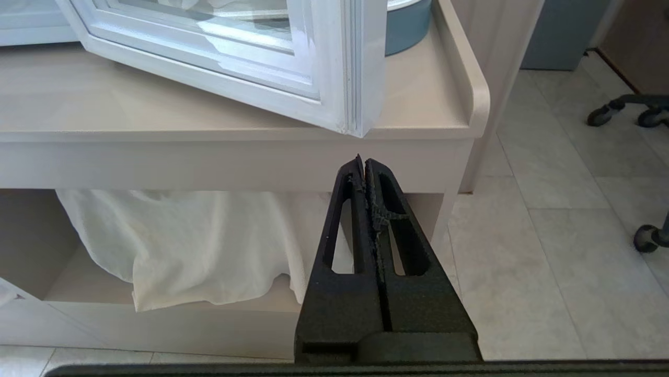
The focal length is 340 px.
Taking pixel (x=486, y=55) as the reference, how far behind it is pixel (x=633, y=61) in depth? Measure in inches.
Answer:
33.6 inches
How far off is pixel (x=384, y=105) from whoever took this picture? Measure in inches.
Answer:
13.7 inches
Which one is deeper in the image, pixel (x=218, y=104) or pixel (x=634, y=170)?
Answer:
pixel (x=634, y=170)
What's the depth of pixel (x=419, y=131) in this frame? Measure in inches.
Answer:
12.8 inches
